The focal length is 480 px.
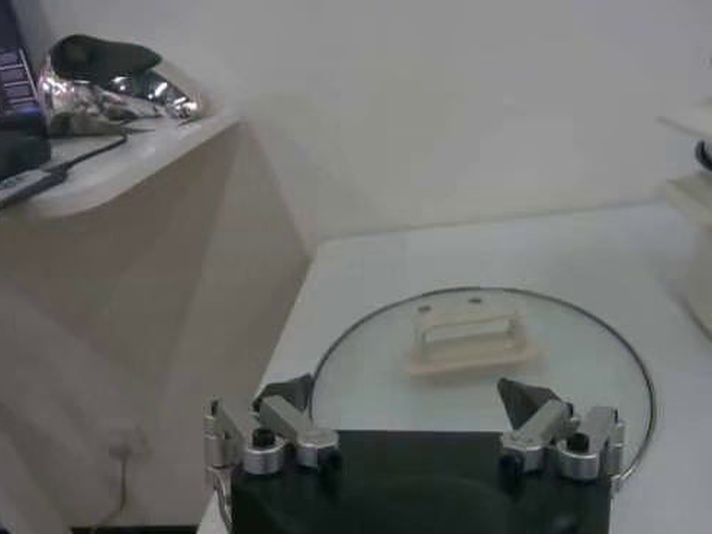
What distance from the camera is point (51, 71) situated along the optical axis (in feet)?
1.888

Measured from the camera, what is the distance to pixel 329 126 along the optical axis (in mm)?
635

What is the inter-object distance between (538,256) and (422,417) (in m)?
0.278

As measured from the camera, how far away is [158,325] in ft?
2.735

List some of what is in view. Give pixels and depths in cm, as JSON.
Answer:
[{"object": "cover", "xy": [482, 363], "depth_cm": 37.3}]

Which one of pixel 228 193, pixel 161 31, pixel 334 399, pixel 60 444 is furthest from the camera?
pixel 60 444

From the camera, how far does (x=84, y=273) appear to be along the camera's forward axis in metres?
0.802

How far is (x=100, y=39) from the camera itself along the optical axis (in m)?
0.582

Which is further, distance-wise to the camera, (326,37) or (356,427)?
(326,37)

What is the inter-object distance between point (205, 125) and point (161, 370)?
0.514 metres

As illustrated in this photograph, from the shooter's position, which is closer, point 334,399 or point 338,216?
point 334,399

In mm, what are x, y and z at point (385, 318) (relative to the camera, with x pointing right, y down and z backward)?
(31, 54, -496)

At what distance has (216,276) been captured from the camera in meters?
0.771

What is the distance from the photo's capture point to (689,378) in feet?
1.161

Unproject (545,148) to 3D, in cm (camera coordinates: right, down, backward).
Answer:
(25.0, -15.5, -61.1)

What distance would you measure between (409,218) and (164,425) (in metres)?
0.649

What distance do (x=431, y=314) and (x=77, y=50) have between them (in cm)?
51.2

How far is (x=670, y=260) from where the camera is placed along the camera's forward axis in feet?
1.627
